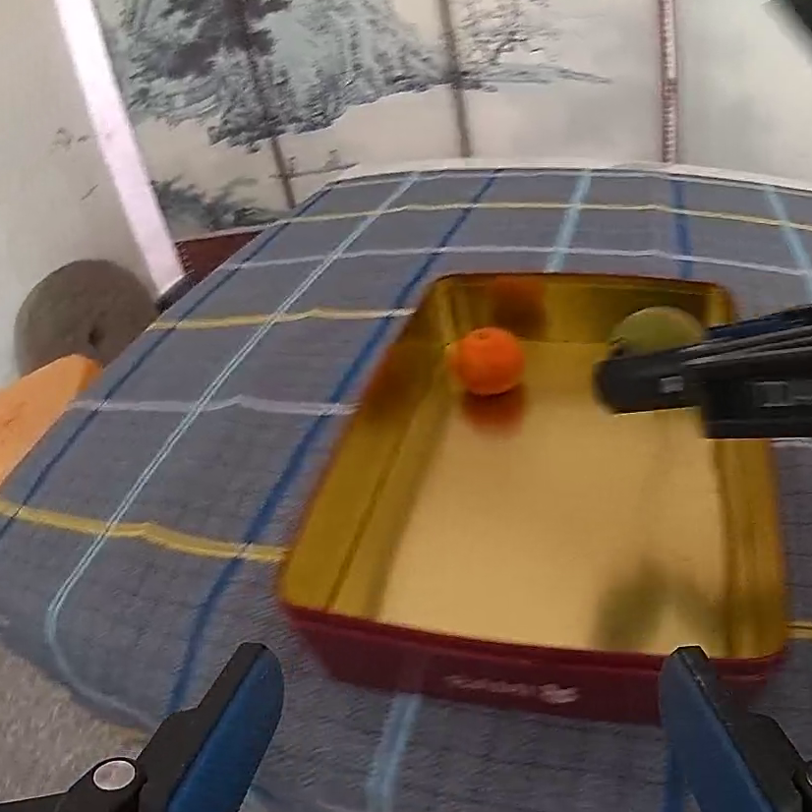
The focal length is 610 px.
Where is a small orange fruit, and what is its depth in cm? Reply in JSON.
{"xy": [490, 358], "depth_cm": 31.6}
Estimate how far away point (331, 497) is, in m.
0.243
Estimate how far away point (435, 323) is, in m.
0.349
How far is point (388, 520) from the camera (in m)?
0.280
